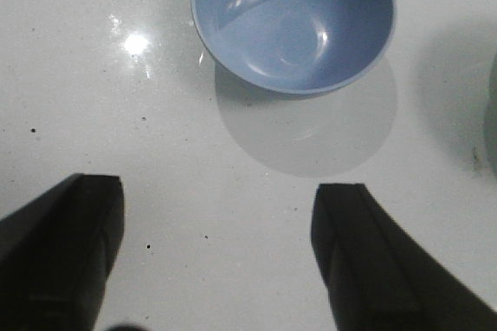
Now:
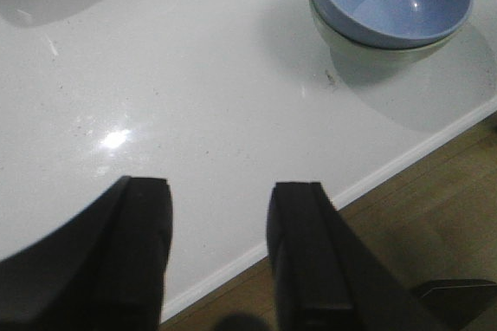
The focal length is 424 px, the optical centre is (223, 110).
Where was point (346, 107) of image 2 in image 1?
[486, 208]
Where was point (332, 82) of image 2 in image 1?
[477, 166]
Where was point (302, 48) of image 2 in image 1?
[449, 105]
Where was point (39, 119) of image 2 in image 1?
[97, 89]
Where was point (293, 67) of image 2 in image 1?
[431, 127]
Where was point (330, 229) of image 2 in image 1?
on the gripper
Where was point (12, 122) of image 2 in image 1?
[63, 82]
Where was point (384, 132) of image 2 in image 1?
out of view
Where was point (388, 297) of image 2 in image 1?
on the gripper
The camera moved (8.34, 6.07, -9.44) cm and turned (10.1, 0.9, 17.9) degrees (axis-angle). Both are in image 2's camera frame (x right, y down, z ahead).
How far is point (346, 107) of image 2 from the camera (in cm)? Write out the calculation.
Match in image 1: (486, 208)
Lens distortion: small
Without the rotation = (486, 208) rotated by (-10.1, -0.9, -17.9) degrees = (517, 198)
Disparity in x = 517 - 346 = 171 px
Pixels from centre = 517 - 223 = 294 px
Depth = (focal length * move right - pixels from centre * move ahead) / disparity = (424 * 8.34 - 294 * (-9.44)) / 171 = (3536.16 - (-2775.36)) / 171 = 6311.52 / 171 = 36.9 cm
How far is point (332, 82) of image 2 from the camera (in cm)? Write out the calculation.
Match in image 1: (477, 166)
Lens distortion: small
Without the rotation = (477, 166) rotated by (-10.1, -0.9, -17.9) degrees = (490, 160)
Disparity in x = 490 - 332 = 158 px
Pixels from centre = 490 - 223 = 267 px
Depth = (focal length * move right - pixels from centre * move ahead) / disparity = (424 * 8.34 - 267 * (-9.44)) / 158 = (3536.16 - (-2520.48)) / 158 = 6056.64 / 158 = 38.3 cm
